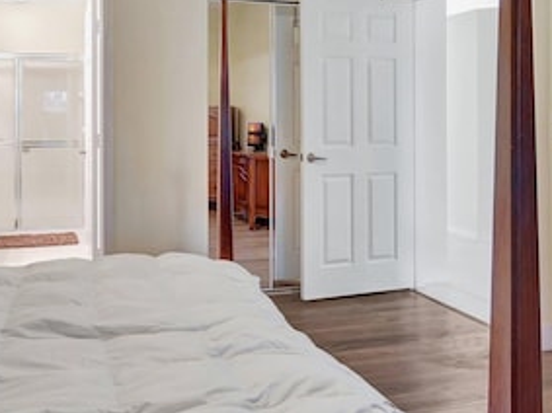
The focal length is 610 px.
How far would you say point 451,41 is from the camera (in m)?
5.27

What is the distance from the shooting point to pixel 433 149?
4419mm

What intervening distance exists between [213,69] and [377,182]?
1.82m

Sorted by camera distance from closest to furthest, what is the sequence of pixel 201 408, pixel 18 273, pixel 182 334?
pixel 201 408 < pixel 182 334 < pixel 18 273

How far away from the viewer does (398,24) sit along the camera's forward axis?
4.13 m

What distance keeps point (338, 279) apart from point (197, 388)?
10.0 feet

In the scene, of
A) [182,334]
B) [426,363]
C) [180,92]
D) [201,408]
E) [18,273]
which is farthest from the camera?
[180,92]

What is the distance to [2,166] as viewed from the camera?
5940mm

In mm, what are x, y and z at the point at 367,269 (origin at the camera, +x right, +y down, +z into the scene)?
(578, 399, 4213)

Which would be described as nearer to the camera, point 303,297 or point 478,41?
point 303,297

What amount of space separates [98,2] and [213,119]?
5.66 ft

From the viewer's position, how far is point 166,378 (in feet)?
3.77

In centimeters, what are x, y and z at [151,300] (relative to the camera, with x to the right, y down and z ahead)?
(-34, 25, 161)

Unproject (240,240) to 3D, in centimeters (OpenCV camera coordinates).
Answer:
(-34, 29, 545)

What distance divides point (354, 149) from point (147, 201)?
4.58 feet

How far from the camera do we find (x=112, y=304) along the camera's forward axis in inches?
61.5

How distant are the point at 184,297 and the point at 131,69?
2.36m

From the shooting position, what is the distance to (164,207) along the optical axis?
3804 mm

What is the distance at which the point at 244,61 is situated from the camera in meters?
4.90

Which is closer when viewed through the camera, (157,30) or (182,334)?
(182,334)

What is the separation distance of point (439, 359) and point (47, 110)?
463cm

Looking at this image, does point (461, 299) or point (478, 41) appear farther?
point (478, 41)

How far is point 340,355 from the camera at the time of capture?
3185 millimetres
